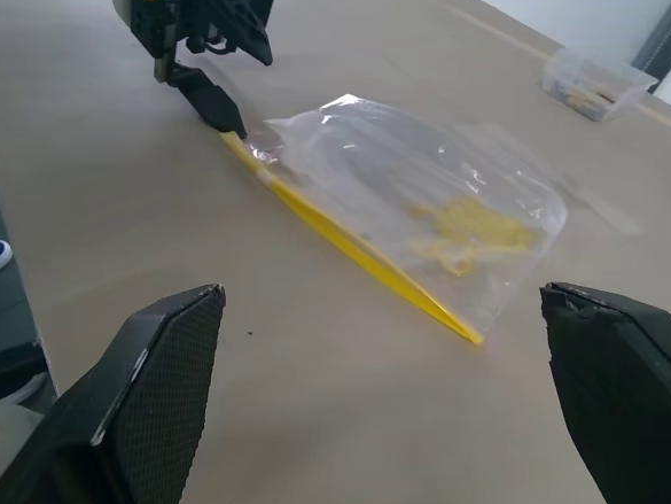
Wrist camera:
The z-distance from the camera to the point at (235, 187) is 0.29 meters.
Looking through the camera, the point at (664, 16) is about 0.84 meters away.
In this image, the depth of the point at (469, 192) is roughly 0.35 meters.
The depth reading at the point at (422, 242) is 0.29 meters.
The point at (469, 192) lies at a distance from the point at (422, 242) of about 0.08 meters.
